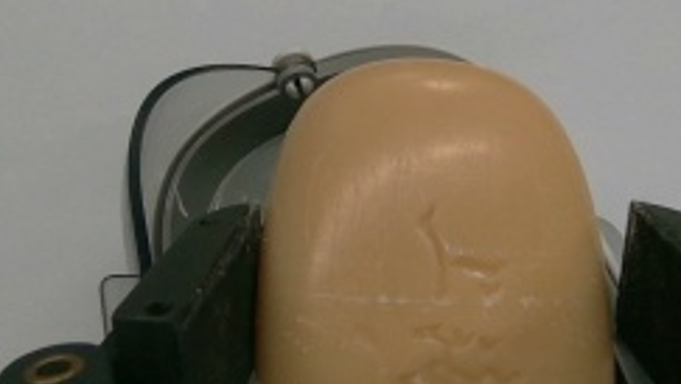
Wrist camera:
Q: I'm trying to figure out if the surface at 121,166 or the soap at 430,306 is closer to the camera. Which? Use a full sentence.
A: Of the surface at 121,166 and the soap at 430,306, the lower depth value goes to the soap at 430,306.
